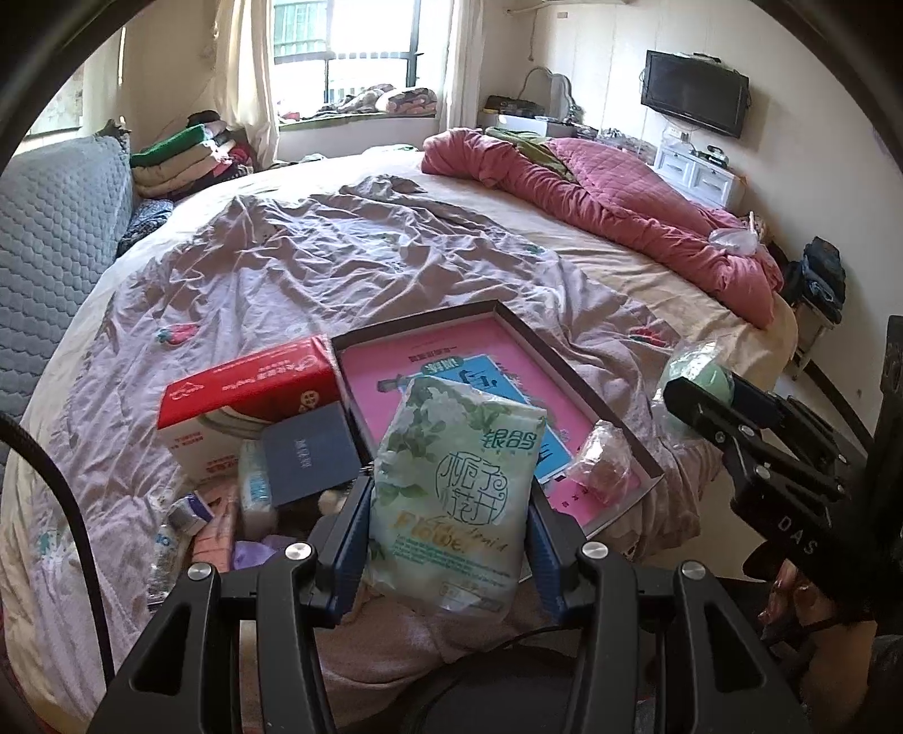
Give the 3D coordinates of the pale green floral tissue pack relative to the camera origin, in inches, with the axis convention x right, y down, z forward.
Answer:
(0.1, 0.7, 4.4)
